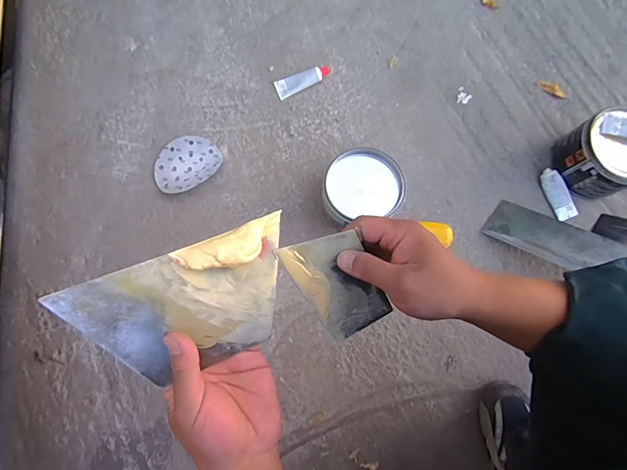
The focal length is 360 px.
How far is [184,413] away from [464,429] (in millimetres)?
585

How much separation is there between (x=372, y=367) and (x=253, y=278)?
0.46m

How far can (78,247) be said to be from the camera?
724mm

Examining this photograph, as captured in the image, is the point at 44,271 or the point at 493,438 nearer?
the point at 493,438

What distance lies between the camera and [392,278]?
29.9cm

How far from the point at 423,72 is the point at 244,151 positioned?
44.7 centimetres

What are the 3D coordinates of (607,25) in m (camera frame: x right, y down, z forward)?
(0.696, -0.496, 0.867)

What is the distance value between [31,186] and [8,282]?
0.44m

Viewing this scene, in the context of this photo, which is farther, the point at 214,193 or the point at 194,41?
the point at 194,41

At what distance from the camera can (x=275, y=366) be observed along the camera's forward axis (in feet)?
2.21

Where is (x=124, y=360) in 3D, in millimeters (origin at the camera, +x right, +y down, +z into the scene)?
(-149, 99, 278)

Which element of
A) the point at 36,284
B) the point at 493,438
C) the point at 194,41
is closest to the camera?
the point at 493,438

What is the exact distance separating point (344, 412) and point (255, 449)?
1.361 feet

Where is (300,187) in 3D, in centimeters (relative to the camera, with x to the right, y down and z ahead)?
(-2.9, -10.0, 75.6)

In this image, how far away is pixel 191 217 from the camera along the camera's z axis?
73.7cm

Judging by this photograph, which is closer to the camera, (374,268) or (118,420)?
(374,268)

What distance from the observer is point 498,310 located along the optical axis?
0.30m

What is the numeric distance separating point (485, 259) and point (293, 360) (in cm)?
42.9

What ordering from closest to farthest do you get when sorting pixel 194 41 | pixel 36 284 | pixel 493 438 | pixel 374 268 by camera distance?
pixel 374 268 < pixel 493 438 < pixel 36 284 < pixel 194 41

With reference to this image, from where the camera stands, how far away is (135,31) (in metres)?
0.85

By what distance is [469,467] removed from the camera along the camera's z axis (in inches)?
25.73

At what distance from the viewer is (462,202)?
755 mm

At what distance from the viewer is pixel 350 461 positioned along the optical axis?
2.121 ft
